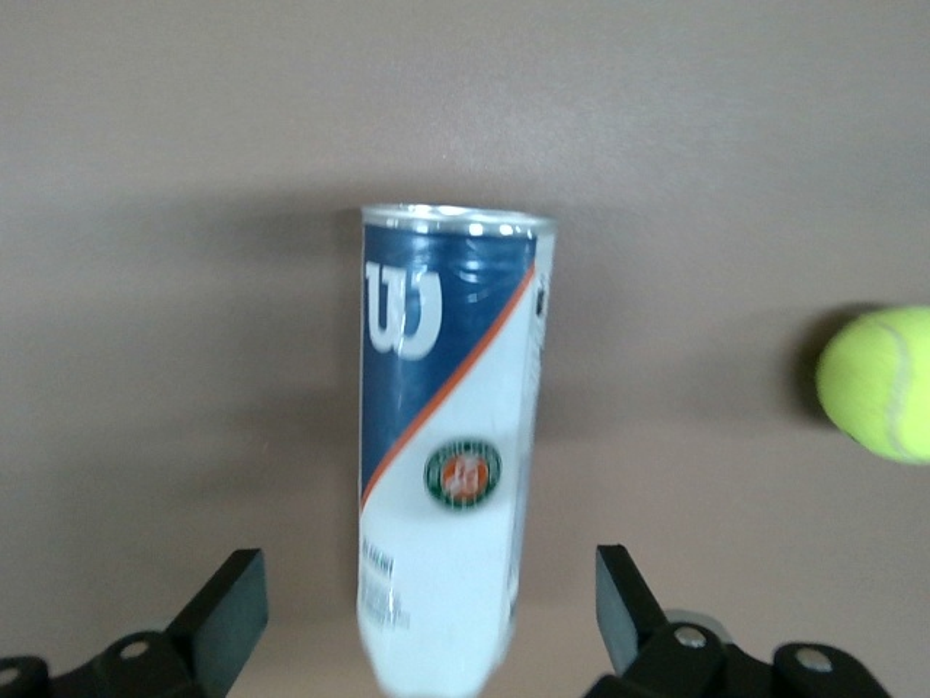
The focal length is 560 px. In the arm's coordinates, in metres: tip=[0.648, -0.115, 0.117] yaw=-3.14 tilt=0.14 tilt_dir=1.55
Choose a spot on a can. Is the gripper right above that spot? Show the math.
Can: at (443, 466)
Going straight down, the gripper lands at: (438, 475)
Error right in the picture ≈ 0.002 m
Error up in the picture ≈ 0.004 m
Picture right, in the arm's axes = (cos(yaw), sin(yaw)) = (cos(-3.14), sin(-3.14)) = (-1.000, -0.002)
Picture up, in the arm's axes = (-sin(yaw), cos(yaw)) = (0.002, -1.000)
Move = error right · picture right + error up · picture up = 0.002 · (-1.000, -0.002) + 0.004 · (0.002, -1.000) = (-0.002, -0.004) m
New position = tip + move = (0.648, -0.115) + (-0.002, -0.004) = (0.646, -0.119) m
Length of the move = √((-0.002)² + (-0.004)²) = 0.004 m
Lined up (within 0.02 m)? 0.004 < 0.02, so yes
